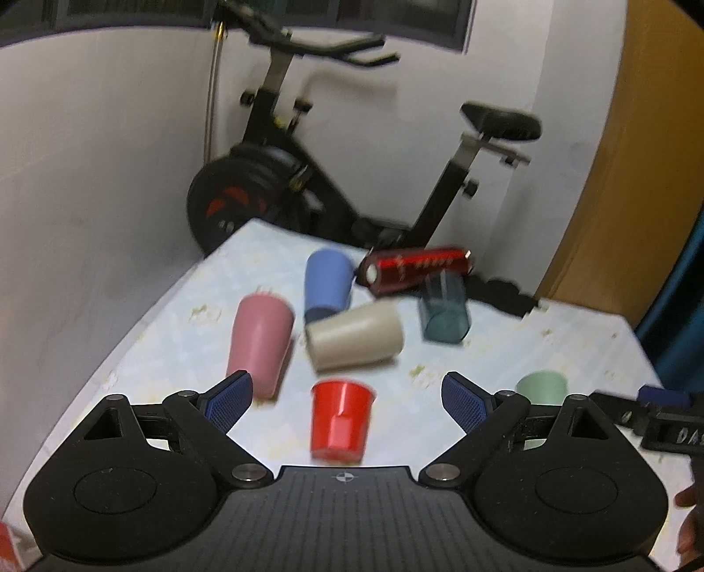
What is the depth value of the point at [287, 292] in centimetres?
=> 48.6 cm
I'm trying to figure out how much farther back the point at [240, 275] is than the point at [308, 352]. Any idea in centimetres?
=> 10.4 cm
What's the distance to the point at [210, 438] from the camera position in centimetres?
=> 7.1 cm
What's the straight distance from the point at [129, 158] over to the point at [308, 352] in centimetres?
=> 84.4 cm
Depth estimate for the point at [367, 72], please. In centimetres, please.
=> 91.6 cm
